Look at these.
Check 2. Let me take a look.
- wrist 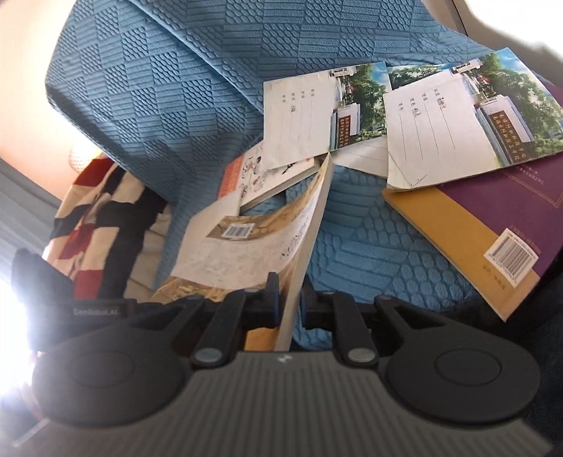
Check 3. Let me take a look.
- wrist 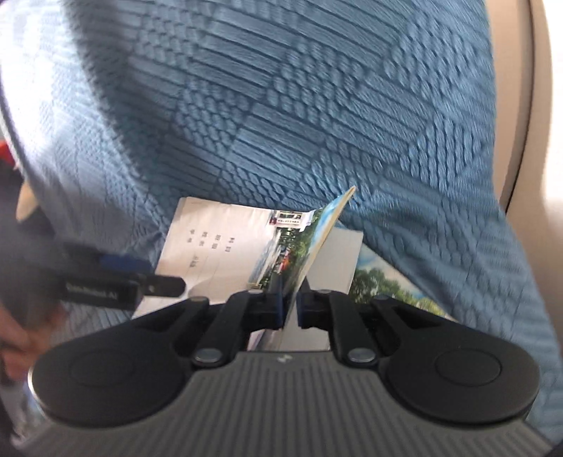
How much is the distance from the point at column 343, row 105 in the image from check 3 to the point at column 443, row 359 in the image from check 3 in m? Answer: approximately 0.158 m
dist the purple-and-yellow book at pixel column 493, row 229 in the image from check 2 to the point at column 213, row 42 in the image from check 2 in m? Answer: approximately 0.438 m
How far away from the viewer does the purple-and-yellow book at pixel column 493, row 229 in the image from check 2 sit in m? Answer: approximately 0.149 m
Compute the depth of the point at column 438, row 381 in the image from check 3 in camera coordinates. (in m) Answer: approximately 0.043 m
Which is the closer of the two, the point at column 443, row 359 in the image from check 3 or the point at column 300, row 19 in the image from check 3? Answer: the point at column 443, row 359 in the image from check 3
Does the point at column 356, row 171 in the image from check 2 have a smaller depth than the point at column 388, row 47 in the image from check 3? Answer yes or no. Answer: no
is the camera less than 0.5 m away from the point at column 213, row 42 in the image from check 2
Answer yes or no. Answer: yes
